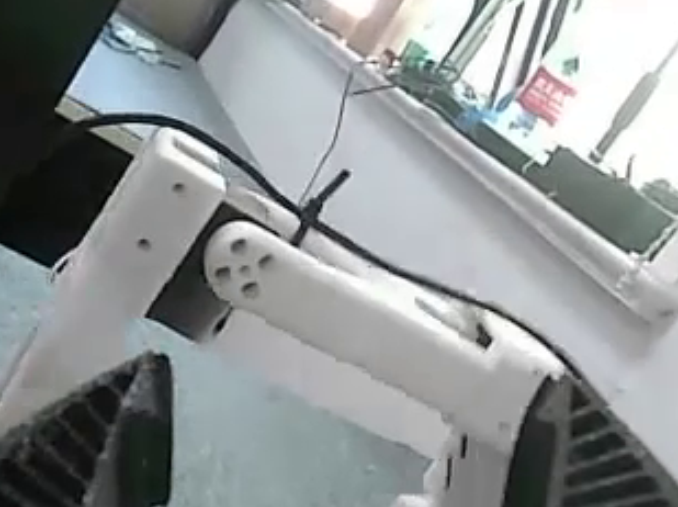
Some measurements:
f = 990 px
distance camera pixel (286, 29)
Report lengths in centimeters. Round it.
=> Looks like 223 cm.
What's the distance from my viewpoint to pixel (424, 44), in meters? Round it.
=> The depth is 1.64 m.
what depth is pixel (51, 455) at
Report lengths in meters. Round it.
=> It's about 0.11 m away.
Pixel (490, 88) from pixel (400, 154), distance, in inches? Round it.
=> Somewhere around 6 in.
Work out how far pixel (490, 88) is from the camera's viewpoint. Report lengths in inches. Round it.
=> 55 in, roughly.
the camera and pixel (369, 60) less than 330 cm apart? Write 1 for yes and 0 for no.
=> 1
